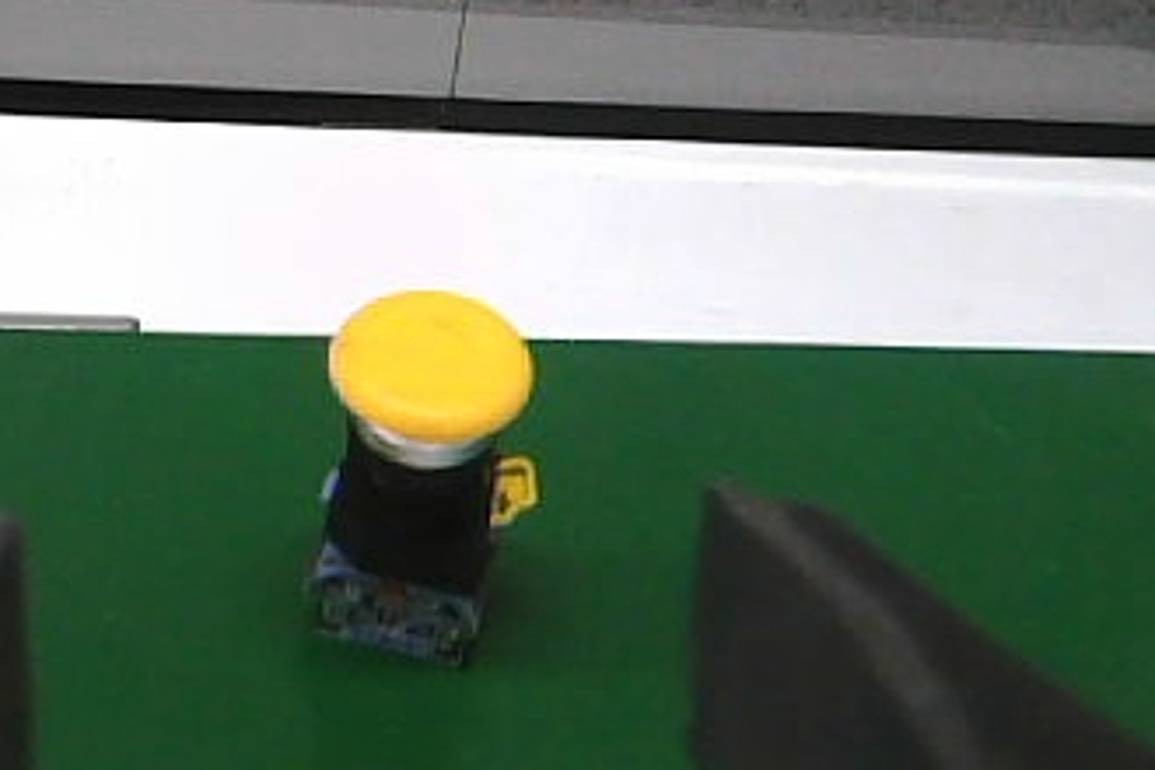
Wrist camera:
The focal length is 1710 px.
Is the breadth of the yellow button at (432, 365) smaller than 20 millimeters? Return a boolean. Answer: false
